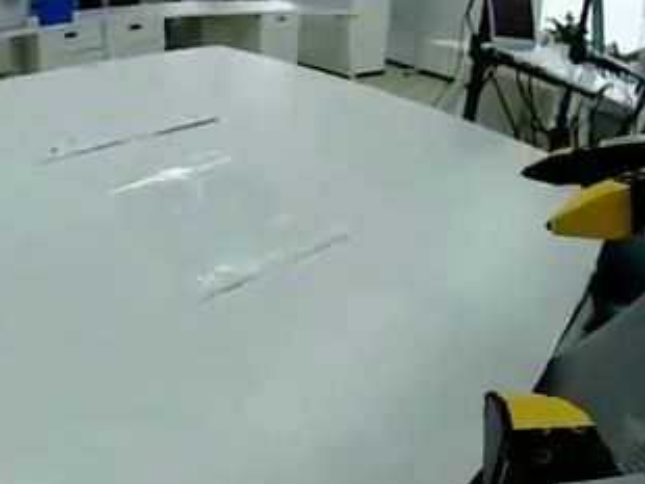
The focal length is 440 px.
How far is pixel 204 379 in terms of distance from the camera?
0.888 ft

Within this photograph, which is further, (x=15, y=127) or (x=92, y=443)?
(x=15, y=127)

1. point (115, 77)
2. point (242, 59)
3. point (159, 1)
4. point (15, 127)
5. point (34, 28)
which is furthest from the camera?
point (159, 1)

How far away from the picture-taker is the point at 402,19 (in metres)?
4.611

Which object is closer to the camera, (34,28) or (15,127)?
(15,127)

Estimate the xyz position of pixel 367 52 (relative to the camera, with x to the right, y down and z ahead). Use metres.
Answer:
(0.522, -1.906, 4.227)

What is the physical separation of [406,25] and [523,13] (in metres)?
4.188

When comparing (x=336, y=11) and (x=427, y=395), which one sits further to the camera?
(x=336, y=11)

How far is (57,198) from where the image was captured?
1.391 feet

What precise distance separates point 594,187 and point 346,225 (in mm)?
279

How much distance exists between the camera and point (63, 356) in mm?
258

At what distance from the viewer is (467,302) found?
0.376 m

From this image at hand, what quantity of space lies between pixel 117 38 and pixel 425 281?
240.9 cm

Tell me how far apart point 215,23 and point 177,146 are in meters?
2.692

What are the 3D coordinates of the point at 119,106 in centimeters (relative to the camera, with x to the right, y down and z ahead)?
(-36.0, -24.3, 70.5)

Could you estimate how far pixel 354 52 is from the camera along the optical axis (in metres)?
4.092

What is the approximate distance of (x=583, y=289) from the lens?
0.411 m

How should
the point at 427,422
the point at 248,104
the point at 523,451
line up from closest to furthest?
1. the point at 523,451
2. the point at 427,422
3. the point at 248,104

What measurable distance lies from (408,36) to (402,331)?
16.475 feet

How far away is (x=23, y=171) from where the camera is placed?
0.462 m

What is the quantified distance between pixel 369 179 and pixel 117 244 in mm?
320

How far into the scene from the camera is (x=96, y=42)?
2.020 m

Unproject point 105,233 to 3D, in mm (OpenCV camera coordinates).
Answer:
(-205, -6, 383)
